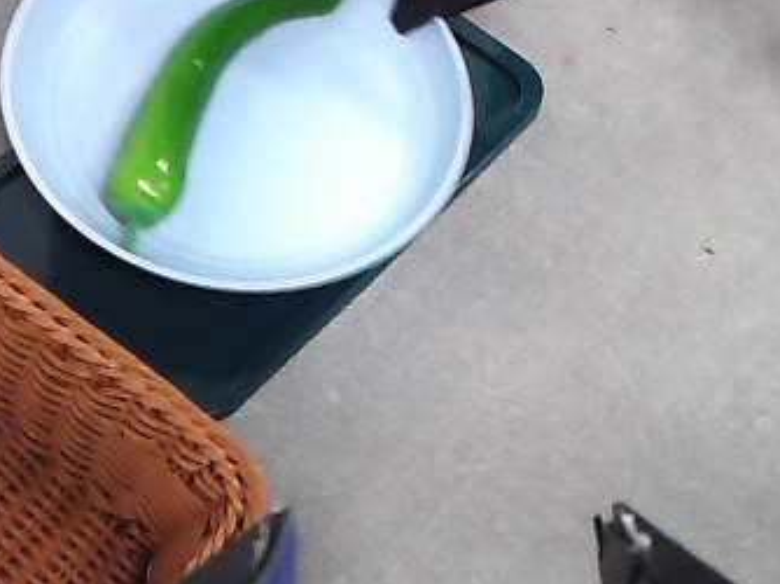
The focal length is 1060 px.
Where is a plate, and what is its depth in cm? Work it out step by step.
Pixel: (332, 141)
Edges: (1, 98), (470, 98)
Apparent size = 470 - 1 = 469 px
Physical size ≈ 21.6 cm
Distance from the camera = focal length * physical size / apparent size = 1060 * 21.6 / 469 = 48.8 cm
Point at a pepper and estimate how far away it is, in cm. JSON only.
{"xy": [145, 176], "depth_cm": 47.4}
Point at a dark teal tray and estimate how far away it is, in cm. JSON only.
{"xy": [218, 344], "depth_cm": 46.1}
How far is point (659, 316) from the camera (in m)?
0.505
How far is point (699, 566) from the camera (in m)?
0.111
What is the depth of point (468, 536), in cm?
43.8
